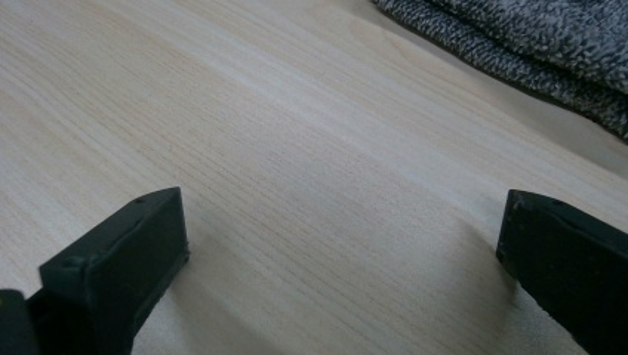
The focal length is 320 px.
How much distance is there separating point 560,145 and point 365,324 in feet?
0.313

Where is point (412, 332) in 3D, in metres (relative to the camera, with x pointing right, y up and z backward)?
(0.027, -0.043, -0.089)

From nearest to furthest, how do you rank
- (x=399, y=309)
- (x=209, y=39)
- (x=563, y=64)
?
(x=399, y=309) → (x=563, y=64) → (x=209, y=39)

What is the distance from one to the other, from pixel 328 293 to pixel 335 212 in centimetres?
2.5

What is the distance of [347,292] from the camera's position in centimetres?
9.3

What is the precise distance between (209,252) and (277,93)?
2.57 inches

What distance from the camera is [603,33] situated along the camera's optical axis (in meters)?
0.107

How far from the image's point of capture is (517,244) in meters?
0.077

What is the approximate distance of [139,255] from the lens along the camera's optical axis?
6.3cm

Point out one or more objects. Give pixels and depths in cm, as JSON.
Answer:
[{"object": "grey cloth", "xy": [533, 45], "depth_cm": 11.5}]

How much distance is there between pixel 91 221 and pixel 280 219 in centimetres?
6.1

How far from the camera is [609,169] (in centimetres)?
11.1

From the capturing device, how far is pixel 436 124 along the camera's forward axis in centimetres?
12.0

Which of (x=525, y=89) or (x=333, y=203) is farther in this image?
(x=525, y=89)

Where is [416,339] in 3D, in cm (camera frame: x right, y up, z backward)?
(2.8, -4.5, -8.8)

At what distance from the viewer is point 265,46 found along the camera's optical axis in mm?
139

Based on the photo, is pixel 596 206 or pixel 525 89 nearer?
pixel 596 206

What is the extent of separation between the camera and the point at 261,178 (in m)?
0.111
